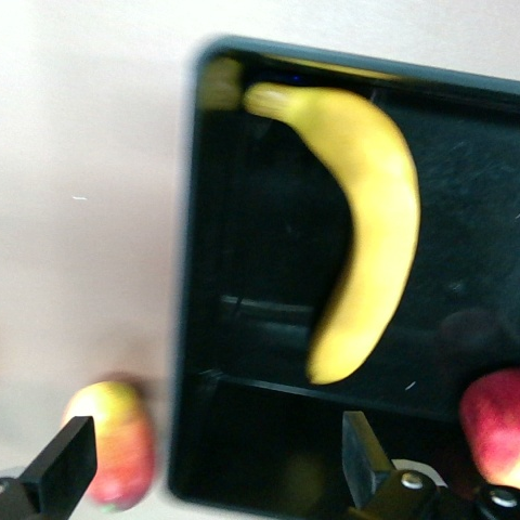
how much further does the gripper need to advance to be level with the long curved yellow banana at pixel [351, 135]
About 6.7 cm
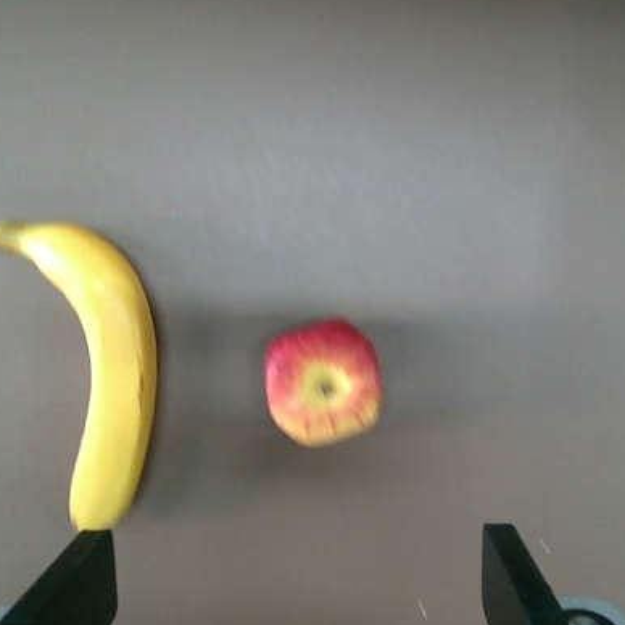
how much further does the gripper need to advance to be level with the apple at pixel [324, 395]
About 17.4 cm
